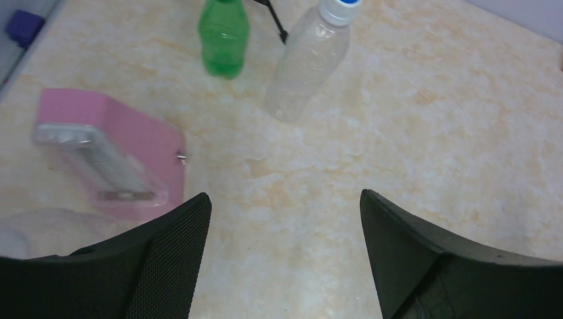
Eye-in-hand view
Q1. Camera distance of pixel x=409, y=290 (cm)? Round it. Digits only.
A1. 9

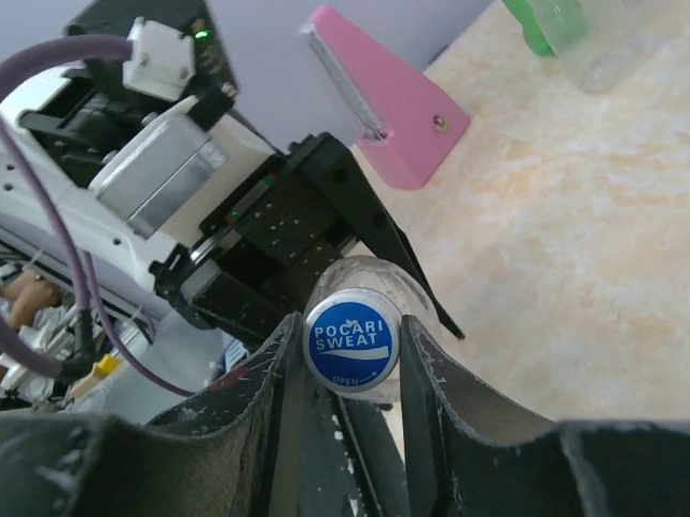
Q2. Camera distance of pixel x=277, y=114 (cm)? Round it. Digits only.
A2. 75

